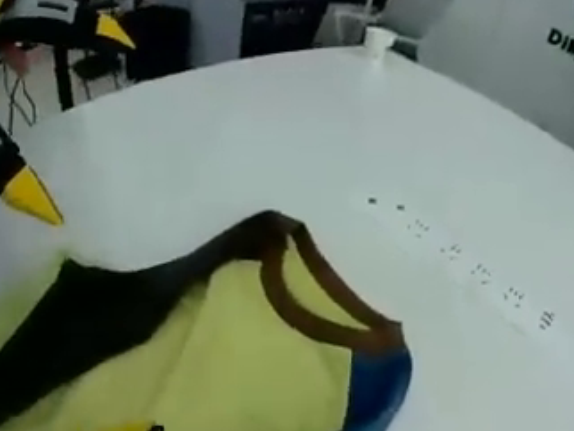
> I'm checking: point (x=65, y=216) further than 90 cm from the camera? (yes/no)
No.
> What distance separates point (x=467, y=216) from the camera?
Approx. 41.3 cm.
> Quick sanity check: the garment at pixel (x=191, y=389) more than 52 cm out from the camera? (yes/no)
No.
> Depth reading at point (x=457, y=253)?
Approx. 36.1 cm.
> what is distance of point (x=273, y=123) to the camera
Approx. 53.2 cm.
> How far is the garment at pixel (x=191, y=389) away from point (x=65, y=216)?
Approx. 24.7 cm.
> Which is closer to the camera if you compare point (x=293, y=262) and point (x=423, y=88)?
Point (x=293, y=262).
